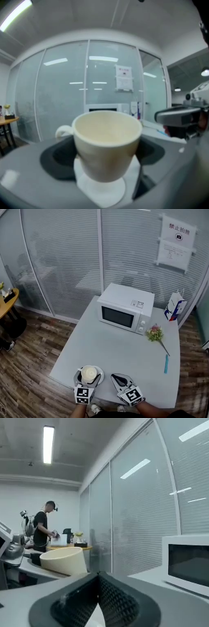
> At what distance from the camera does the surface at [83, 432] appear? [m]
2.23 m
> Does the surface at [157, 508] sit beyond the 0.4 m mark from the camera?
Yes
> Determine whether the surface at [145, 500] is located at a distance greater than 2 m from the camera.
No
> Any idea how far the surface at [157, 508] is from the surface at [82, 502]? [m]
2.70 m
